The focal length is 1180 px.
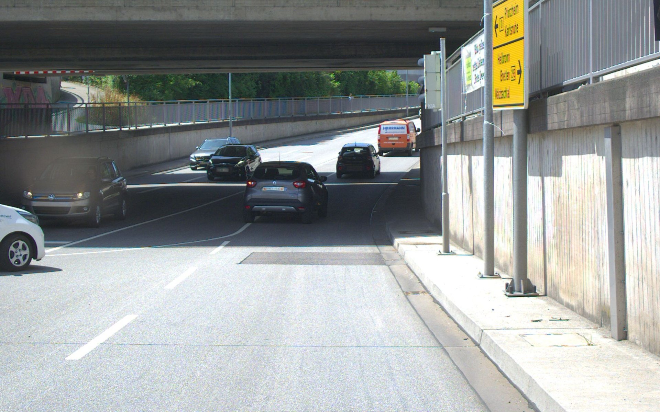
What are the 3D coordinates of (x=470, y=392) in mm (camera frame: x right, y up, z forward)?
(1033, -1372, 8526)

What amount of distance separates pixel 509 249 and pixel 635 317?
22.3 feet

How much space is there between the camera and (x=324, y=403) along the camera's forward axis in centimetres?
811

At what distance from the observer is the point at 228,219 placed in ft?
101

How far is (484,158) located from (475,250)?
2.14 m

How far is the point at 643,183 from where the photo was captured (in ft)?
30.2

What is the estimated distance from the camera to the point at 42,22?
27.1m

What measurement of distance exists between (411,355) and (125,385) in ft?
8.95

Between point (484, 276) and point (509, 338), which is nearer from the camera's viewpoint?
point (509, 338)

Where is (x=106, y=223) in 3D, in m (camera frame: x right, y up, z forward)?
(-5.31, -0.51, 28.22)

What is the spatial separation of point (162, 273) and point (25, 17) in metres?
11.4

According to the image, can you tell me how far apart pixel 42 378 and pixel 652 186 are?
15.9ft

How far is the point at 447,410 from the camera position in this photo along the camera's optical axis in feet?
25.9

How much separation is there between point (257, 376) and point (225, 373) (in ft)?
0.94

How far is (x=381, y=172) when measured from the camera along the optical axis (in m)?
50.7

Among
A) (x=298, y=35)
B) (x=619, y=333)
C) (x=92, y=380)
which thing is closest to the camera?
(x=92, y=380)

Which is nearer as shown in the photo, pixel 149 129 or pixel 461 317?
pixel 461 317

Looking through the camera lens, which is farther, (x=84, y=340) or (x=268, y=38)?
(x=268, y=38)

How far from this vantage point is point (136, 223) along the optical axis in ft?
96.6

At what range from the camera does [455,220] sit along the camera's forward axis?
2376 centimetres

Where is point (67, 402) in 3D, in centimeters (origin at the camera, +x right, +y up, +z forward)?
(-177, -136, 804)

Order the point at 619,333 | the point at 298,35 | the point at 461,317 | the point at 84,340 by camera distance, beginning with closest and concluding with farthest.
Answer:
the point at 619,333 < the point at 84,340 < the point at 461,317 < the point at 298,35

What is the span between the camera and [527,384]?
8478mm
